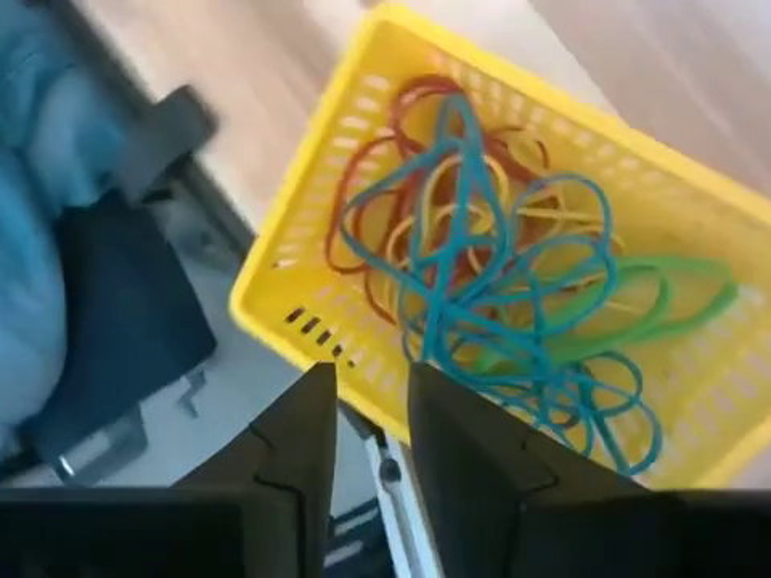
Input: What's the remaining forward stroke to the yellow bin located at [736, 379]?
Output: 4.0 cm
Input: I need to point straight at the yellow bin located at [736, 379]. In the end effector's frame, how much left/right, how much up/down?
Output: Right 11.2 cm, down 2.3 cm
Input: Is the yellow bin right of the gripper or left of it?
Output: Right
